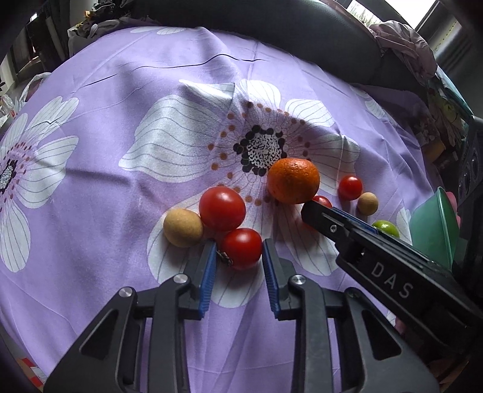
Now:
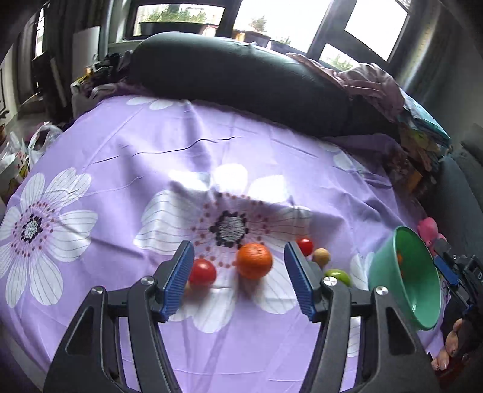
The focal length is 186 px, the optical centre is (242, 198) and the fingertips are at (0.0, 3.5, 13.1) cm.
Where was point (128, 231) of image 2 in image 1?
[114, 150]
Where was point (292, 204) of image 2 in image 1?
[337, 132]
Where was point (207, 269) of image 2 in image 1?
[232, 202]
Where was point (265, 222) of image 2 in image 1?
[306, 148]
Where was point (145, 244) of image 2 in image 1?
[135, 163]
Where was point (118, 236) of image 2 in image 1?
[98, 159]
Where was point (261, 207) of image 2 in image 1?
[302, 128]
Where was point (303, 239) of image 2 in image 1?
[350, 177]
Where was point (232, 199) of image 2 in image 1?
[266, 112]
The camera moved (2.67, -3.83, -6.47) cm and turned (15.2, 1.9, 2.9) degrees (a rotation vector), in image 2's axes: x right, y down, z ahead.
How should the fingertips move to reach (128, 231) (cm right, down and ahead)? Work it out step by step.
Same point in image 1: (114, 150)
Lens distortion: too large to triangulate
Estimated depth ≈ 18.3 cm
Right of the camera ≈ -13.1 cm
Down from the camera ≈ 3.8 cm
Offset = (right, down, depth) − fingertips = (-13.1, 3.8, 18.3) − (0.0, 3.5, 13.1) = (-13.1, 0.3, 5.2) cm
Would the fingertips close on that exact spot? no
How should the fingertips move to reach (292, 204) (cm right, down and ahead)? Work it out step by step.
Same point in image 1: (337, 132)
Lens distortion: too large to triangulate
Estimated depth ≈ 26.2 cm
Right of the camera ≈ 7.2 cm
Down from the camera ≈ 1.0 cm
Offset = (right, down, depth) − fingertips = (7.2, 1.0, 26.2) − (0.0, 3.5, 13.1) = (7.2, -2.5, 13.1) cm
Would the fingertips close on that exact spot? no
